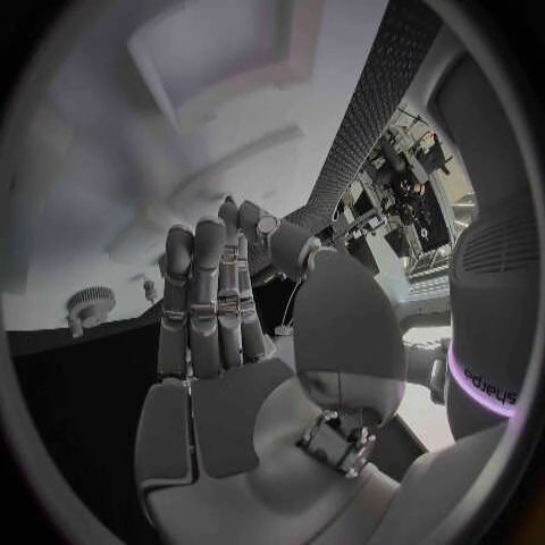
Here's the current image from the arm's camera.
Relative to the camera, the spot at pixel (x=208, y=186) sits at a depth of 4.0 inches.
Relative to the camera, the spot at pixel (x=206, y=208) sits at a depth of 4.8 inches.
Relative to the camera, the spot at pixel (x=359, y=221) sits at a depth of 44.3 inches.
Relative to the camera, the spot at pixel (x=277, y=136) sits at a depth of 3.8 inches.
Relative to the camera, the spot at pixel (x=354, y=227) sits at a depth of 46.6 inches.
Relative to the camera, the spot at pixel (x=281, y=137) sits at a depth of 3.9 inches.
